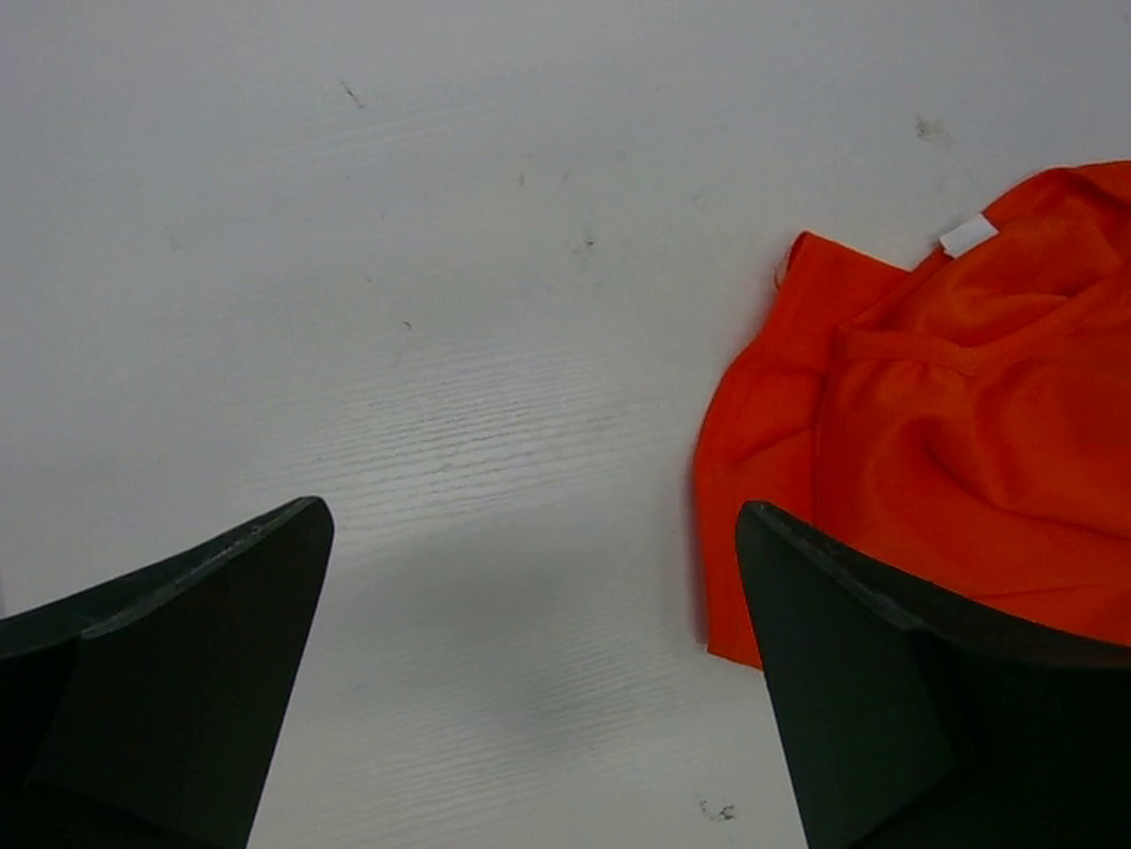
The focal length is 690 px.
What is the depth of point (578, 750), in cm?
31.2
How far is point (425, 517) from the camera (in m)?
0.315
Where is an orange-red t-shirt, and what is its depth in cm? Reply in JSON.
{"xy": [932, 411], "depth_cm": 29.3}
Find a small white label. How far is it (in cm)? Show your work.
Position in the image: (976, 230)
Endpoints: (943, 250), (989, 223)
Size in the image = √((989 - 943)² + (250 - 223)²) = 53 px
Actual size ≈ 2.8 cm
Depth = focal length × actual size / size in the image = 690 × 2.8 / 53 = 36.5 cm
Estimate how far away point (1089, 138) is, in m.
0.369
